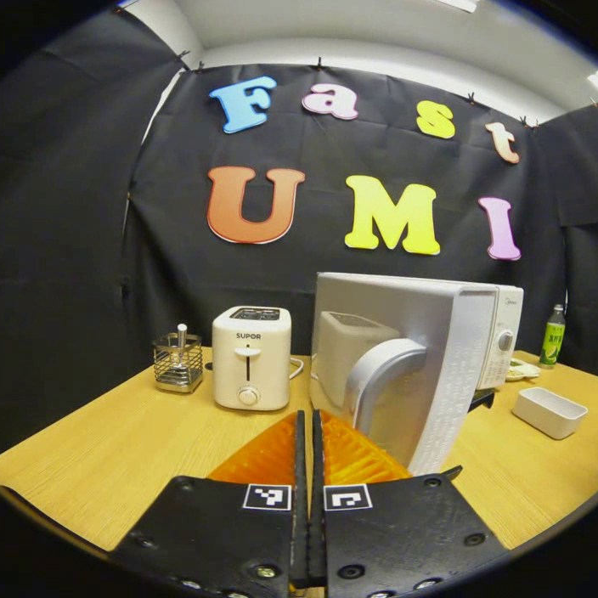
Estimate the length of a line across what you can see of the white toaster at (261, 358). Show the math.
Actual size ≈ 11.6 cm
Edges: (213, 358), (289, 358)
Size in pixels = 289 − 213 = 76 px
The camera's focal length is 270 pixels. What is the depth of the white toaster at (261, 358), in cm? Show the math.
Distance from the camera = focal length × actual size / size in pixels = 270 × 11.6 / 76 = 41.2 cm
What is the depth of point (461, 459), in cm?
25.3
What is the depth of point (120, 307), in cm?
69.2
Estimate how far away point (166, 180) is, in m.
0.75
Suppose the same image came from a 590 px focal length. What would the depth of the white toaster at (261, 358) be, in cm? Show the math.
Distance from the camera = focal length × actual size / size in pixels = 590 × 11.6 / 76 = 90.1 cm
